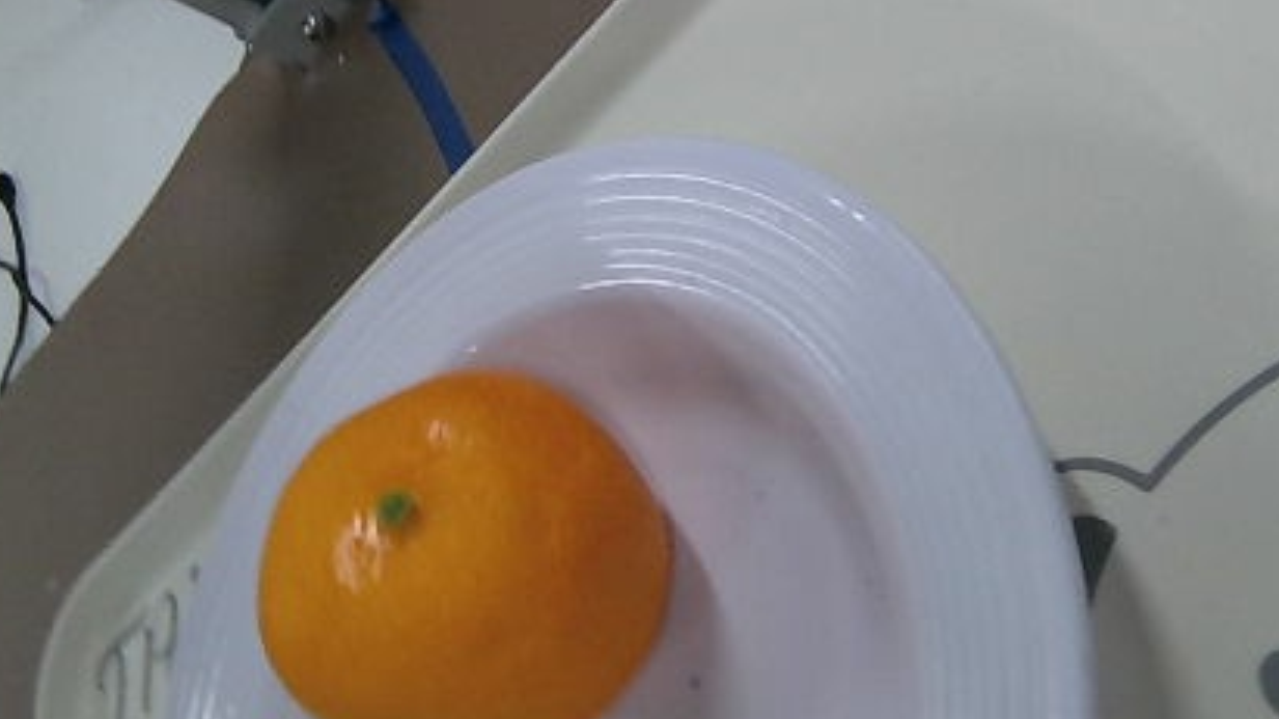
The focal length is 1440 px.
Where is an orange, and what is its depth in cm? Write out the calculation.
Position in the image: (468, 549)
Endpoints: (262, 564), (670, 564)
Apparent size = 670 - 262 = 408 px
Physical size ~ 6.8 cm
Distance from the camera = focal length * physical size / apparent size = 1440 * 6.8 / 408 = 24.0 cm
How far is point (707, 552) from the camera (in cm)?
26.6
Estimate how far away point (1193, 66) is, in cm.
25.4
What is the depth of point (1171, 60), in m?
0.257
